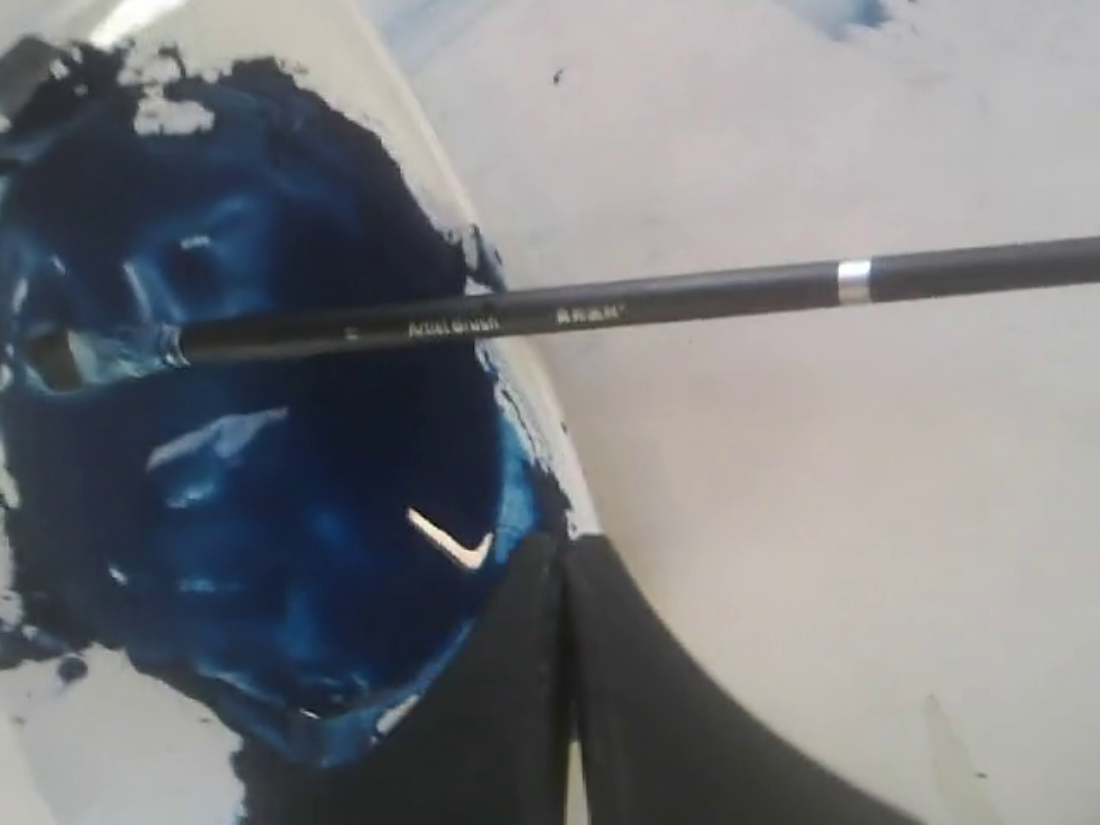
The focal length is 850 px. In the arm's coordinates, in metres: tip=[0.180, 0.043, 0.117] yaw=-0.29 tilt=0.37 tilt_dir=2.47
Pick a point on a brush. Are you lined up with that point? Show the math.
Brush: pixel (602, 308)
Spot straight below the gripper: (693, 418)
Gap right in the picture: about -0.019 m
Gap up in the picture: about 0.032 m
Picture right, in the arm's axes = (cos(yaw), sin(yaw)) = (cos(-0.29), sin(-0.29)) = (0.958, -0.286)
Picture up, in the arm's axes = (-sin(yaw), cos(yaw)) = (0.286, 0.958)
Move = gap right * picture right + gap up * picture up = -0.019 * (0.958, -0.286) + 0.032 * (0.286, 0.958) = (-0.009, 0.036) m
New position = tip + move = (0.180, 0.043) + (-0.009, 0.036) = (0.171, 0.079) m
Length of the move = sqrt((-0.009)^2 + 0.036^2) = 0.037 m
Lined up (within 0.02 m)? 0.037 >= 0.02, so no
